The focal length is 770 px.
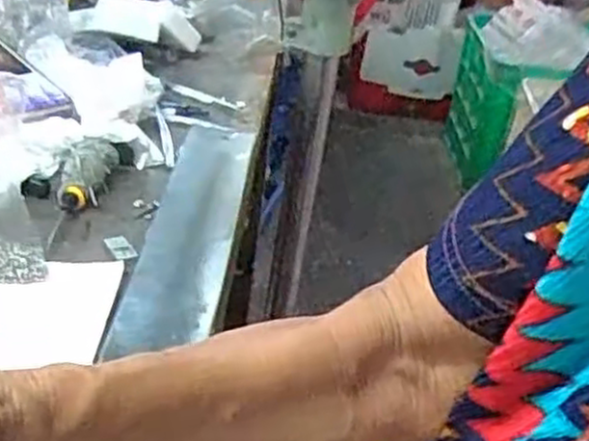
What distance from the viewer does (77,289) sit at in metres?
0.45

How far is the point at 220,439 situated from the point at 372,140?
232.5 cm

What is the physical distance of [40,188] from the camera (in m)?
0.53

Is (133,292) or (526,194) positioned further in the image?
(133,292)

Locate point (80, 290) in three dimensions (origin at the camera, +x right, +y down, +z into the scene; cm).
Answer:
(-12.8, 4.1, 44.6)

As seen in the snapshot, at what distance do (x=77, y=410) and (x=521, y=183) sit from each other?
153mm

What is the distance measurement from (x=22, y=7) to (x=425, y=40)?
7.400ft

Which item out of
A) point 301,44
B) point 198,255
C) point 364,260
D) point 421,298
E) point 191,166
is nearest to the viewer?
point 421,298

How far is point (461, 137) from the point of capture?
2.26 metres

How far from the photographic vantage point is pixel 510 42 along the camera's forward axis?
2346mm

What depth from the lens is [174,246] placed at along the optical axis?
0.48 meters

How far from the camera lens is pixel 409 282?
0.959ft

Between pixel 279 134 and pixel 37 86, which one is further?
pixel 279 134

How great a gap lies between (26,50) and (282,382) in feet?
1.68

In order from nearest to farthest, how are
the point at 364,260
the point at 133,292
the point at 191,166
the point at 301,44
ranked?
the point at 133,292
the point at 191,166
the point at 301,44
the point at 364,260

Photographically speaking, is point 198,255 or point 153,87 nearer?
point 198,255

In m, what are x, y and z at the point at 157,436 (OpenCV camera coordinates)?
(-0.041, 0.065, 0.222)

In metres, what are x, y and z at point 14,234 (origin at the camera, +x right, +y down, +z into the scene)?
(-0.171, 0.008, 0.456)

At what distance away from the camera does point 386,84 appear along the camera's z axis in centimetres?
270.1

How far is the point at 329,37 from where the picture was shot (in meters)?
0.81

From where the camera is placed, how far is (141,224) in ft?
1.65

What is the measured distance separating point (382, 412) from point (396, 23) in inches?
103.78

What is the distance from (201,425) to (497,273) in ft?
0.35
